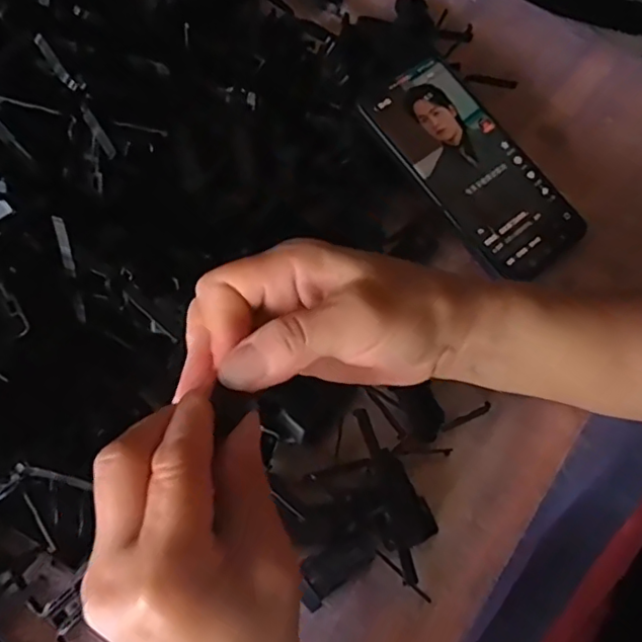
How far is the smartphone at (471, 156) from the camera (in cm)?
39.9
